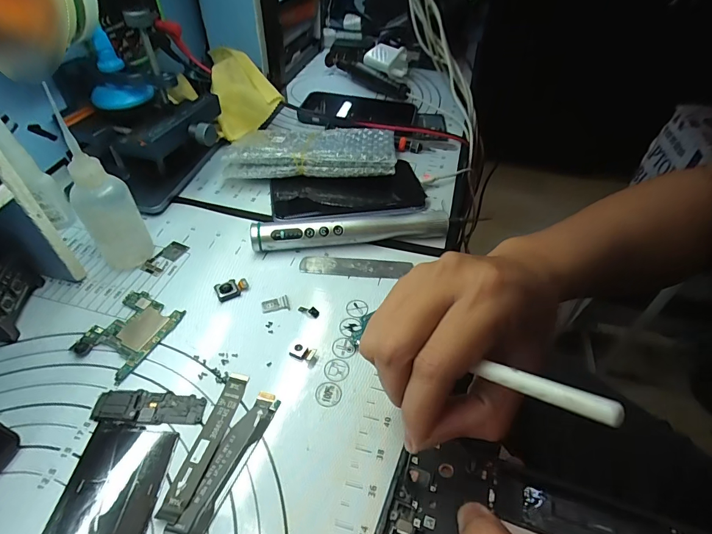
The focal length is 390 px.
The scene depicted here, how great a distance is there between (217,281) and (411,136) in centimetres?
29.1

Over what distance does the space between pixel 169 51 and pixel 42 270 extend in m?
0.249

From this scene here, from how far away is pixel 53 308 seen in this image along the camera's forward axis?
0.292m

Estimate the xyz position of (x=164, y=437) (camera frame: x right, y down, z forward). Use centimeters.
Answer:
(-11.3, 10.1, 23.1)

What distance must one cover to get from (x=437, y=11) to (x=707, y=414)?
1.139 meters

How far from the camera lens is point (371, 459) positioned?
22.7 centimetres

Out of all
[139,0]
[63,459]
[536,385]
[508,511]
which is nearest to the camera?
[536,385]

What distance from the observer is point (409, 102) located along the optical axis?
0.531 metres

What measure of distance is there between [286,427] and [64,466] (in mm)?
123

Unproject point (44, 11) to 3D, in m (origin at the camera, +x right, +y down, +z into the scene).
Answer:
(-0.224, -0.183, 0.281)

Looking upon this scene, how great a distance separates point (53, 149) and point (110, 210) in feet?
0.478

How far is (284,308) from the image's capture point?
0.979ft

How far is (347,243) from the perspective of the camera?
33.9 centimetres

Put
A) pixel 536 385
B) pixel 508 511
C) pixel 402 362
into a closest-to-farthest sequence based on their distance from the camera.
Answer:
pixel 536 385, pixel 402 362, pixel 508 511

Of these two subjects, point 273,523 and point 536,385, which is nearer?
point 536,385

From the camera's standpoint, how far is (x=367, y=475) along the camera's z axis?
8.68 inches

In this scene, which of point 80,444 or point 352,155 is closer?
point 80,444

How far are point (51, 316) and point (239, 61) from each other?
317 mm

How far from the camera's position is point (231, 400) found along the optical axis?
0.815 feet

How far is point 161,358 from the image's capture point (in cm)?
26.7

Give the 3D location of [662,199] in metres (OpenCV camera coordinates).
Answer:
(0.232, -0.051, 0.297)

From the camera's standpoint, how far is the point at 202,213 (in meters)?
0.370

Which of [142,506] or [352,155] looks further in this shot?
[352,155]
